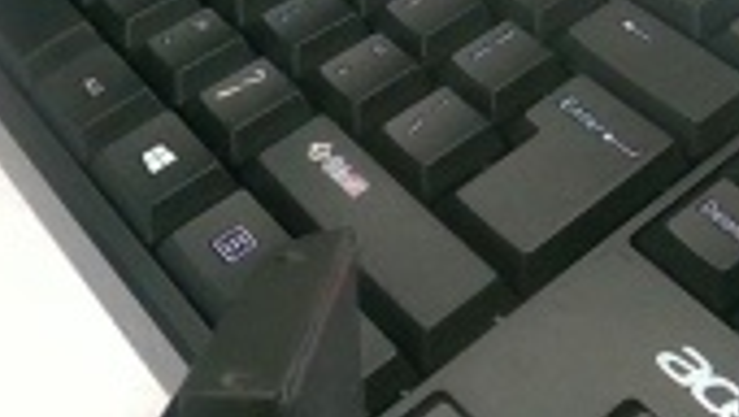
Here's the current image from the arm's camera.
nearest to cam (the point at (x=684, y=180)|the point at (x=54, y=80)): The point at (x=684, y=180).
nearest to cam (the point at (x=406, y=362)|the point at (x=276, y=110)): The point at (x=406, y=362).
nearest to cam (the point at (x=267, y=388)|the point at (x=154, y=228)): The point at (x=267, y=388).
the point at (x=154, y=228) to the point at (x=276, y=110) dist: 2.9 centimetres.
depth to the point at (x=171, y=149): 16.4 centimetres.
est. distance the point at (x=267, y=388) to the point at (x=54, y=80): 12.4 centimetres.
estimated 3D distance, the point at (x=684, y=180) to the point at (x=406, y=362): 5.5 centimetres.
